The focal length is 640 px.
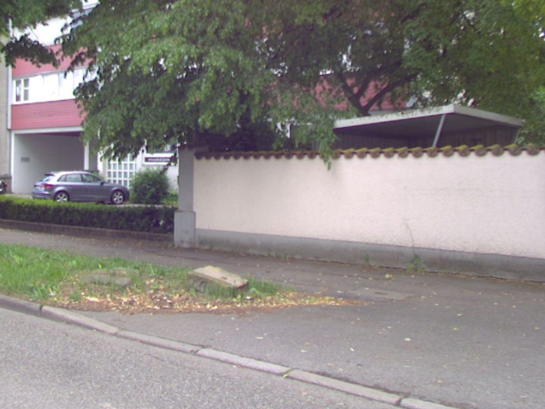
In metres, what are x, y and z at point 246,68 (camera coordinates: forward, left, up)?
(11.60, 0.48, 2.41)

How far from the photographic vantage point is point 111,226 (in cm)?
1378

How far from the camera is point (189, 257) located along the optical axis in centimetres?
1083

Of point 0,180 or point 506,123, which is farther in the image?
point 0,180

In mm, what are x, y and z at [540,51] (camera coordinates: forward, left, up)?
(12984, -5105, 2897)

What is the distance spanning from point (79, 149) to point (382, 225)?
33.1 m

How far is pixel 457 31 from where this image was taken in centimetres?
1344

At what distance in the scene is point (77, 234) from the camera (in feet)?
46.1

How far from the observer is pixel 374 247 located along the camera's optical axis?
33.3ft

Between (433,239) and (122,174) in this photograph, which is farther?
(122,174)

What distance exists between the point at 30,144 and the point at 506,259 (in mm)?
32957

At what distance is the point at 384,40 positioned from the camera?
16.2 metres

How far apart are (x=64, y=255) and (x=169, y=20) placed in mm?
3947

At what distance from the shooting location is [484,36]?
1201cm

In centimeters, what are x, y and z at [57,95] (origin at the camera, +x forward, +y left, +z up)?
(3324, 1165, 573)

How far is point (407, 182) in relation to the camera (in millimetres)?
9807

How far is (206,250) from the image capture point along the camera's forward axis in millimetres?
11866

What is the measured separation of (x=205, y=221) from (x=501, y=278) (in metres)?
5.18

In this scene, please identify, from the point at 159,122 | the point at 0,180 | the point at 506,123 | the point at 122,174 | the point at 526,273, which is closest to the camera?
the point at 526,273

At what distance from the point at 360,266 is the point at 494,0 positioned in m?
4.76

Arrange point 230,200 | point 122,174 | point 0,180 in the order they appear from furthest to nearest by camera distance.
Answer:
point 0,180 → point 122,174 → point 230,200

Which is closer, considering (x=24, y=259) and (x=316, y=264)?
(x=24, y=259)

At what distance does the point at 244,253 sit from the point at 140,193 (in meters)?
18.2
